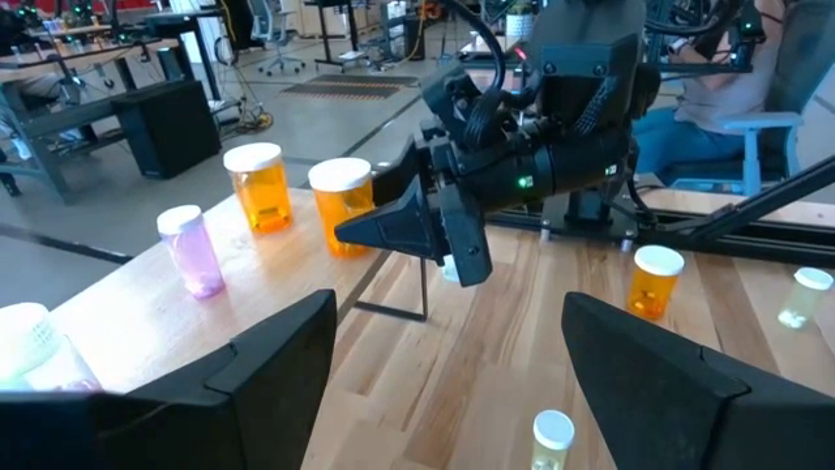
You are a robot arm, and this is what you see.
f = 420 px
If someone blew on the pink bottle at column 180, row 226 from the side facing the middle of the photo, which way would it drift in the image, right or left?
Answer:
left
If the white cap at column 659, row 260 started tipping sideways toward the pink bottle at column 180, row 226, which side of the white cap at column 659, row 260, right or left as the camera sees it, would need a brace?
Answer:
left
